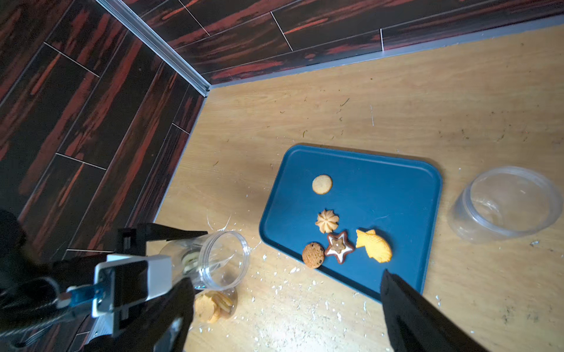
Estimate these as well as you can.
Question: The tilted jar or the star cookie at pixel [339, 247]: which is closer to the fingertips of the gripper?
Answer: tilted jar

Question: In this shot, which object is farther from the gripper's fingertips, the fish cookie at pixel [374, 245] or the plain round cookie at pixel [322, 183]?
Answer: plain round cookie

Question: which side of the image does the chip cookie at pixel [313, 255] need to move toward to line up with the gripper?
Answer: left

